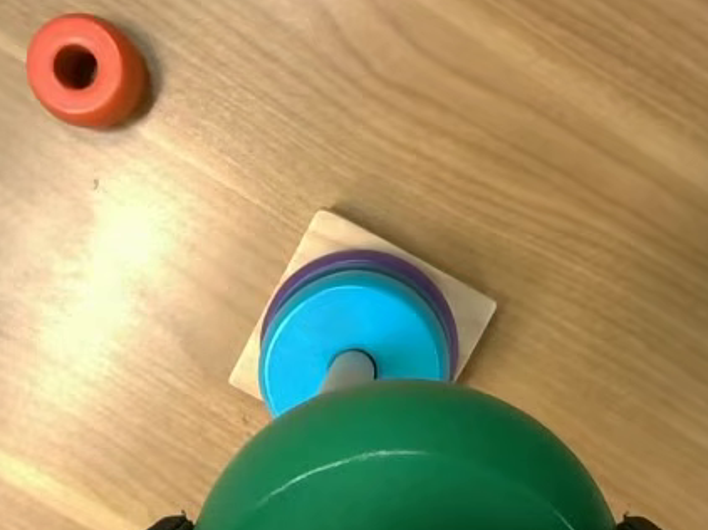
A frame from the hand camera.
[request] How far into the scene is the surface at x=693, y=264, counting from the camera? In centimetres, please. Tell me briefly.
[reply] The surface at x=693, y=264 lies at roughly 27.8 cm from the camera.
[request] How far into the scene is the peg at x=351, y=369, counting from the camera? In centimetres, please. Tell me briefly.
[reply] The peg at x=351, y=369 lies at roughly 19.8 cm from the camera.
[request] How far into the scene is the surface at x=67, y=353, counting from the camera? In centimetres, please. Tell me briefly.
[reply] The surface at x=67, y=353 lies at roughly 29.5 cm from the camera.
